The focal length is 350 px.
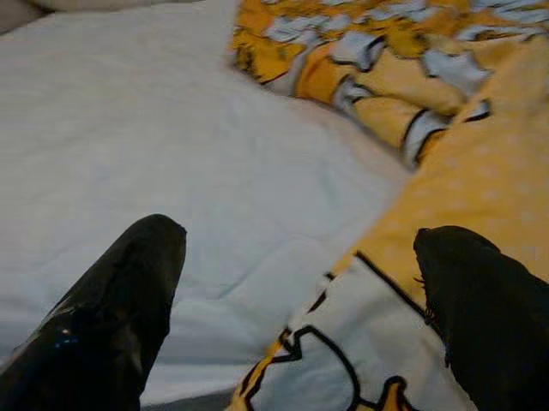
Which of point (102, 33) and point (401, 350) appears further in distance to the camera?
point (102, 33)

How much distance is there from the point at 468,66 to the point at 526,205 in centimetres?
26.0

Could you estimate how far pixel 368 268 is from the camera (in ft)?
0.967

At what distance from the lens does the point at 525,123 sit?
34.2 centimetres

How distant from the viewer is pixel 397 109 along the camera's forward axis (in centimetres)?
40.2

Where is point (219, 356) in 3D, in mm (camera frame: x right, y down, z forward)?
(-49, 139, 315)

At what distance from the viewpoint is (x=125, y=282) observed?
69 mm

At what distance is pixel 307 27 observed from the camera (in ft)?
2.592

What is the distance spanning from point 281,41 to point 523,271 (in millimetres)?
757

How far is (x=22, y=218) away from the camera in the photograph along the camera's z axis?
1.322 feet

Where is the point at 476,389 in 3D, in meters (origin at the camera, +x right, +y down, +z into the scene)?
(0.043, 0.040, 0.075)

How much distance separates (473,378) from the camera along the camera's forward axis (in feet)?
0.249

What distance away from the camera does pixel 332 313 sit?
28.6 cm

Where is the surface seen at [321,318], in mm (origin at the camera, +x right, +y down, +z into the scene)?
(38, 95, 287)

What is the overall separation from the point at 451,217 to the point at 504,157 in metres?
0.082

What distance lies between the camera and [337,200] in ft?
1.227

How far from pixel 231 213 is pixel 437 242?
0.295 metres

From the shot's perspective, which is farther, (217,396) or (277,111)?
(277,111)

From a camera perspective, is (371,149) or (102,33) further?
(102,33)

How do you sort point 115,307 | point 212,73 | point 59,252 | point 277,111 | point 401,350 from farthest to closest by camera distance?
point 212,73
point 277,111
point 59,252
point 401,350
point 115,307

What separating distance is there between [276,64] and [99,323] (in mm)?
584

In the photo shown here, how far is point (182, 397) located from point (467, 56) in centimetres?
53.4

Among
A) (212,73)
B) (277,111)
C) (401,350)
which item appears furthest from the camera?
(212,73)
